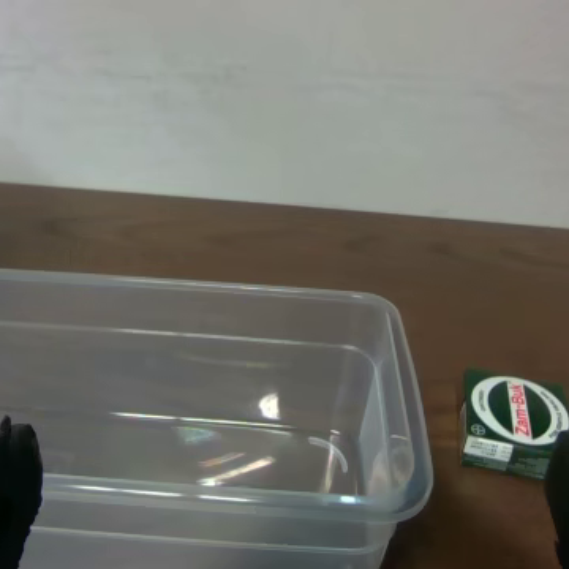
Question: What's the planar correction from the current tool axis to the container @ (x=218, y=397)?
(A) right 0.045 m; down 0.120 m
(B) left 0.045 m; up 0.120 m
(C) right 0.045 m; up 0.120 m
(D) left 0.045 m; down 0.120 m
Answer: D

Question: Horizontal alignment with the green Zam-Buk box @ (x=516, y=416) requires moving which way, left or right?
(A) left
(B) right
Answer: B

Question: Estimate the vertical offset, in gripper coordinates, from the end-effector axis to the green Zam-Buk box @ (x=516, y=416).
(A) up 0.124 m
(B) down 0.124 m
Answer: B

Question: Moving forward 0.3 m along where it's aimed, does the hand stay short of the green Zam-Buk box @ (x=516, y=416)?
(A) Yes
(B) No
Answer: B

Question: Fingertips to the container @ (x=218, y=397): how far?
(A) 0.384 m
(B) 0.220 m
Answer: B

